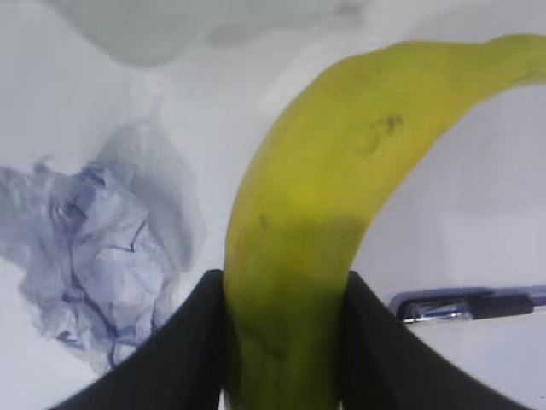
Q1. Compare the depth of point <28, 228> and the banana near <324, 196>. Which is farther?
A1. Point <28, 228> is the more distant one.

Q2. Compare the depth of point <299, 127> and point <485, 235>. Which is farther?
A2. Point <485, 235> is the more distant one.

Q3. Compare the depth of point <57, 272> and point <424, 119>. Which is farther?
A3. Point <57, 272> is the more distant one.

Q4. depth from camera for point <319, 349>
A4. About 9.8 cm from the camera.

Q5. Not the pixel distance, the real one: how far is the banana near <324, 196> from point <485, 235>?
A5. 15.7 cm

Q6. From where this photo was taken, how far away is point <365, 77>?
A6. 9.4 cm from the camera.

Q7. Give the 3D distance separating point <424, 119> and point <365, 77>.
A7. Close to 1.7 cm.

